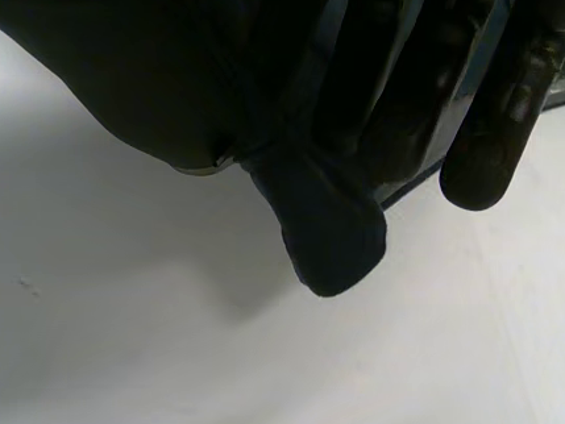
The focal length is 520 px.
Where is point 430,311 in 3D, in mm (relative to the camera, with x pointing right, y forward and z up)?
(69, 239, -46)

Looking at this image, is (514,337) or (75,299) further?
(514,337)

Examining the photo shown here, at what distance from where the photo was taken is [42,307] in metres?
0.164

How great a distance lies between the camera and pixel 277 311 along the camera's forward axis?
20.2 centimetres

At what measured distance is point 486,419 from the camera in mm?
244

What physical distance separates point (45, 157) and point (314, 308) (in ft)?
0.370

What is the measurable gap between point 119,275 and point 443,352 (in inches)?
5.88

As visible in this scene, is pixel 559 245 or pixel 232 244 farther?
pixel 559 245

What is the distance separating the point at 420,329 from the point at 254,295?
0.277ft

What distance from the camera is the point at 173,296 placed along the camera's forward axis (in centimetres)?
18.4

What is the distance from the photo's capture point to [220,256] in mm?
196

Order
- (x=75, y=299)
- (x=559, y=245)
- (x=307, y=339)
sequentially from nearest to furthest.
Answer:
(x=75, y=299) → (x=307, y=339) → (x=559, y=245)

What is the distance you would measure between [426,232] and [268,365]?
0.338 ft

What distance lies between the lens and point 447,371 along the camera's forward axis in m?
0.237

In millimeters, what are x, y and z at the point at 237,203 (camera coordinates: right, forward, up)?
(-17, 203, 3)

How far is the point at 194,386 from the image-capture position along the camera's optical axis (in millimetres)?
181

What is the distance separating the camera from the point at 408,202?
24.7 centimetres

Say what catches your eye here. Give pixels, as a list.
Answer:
- shirt (328, 232)
